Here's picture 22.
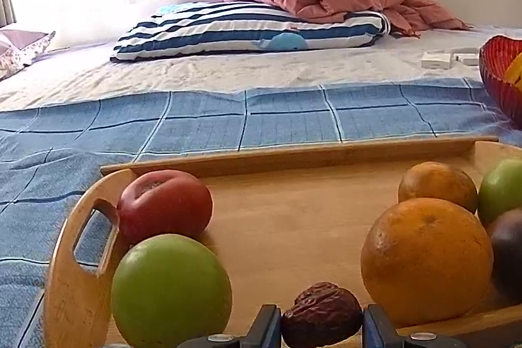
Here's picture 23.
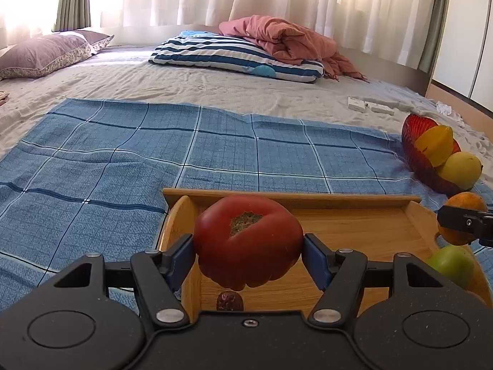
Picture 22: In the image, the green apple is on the left.
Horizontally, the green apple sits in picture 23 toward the right.
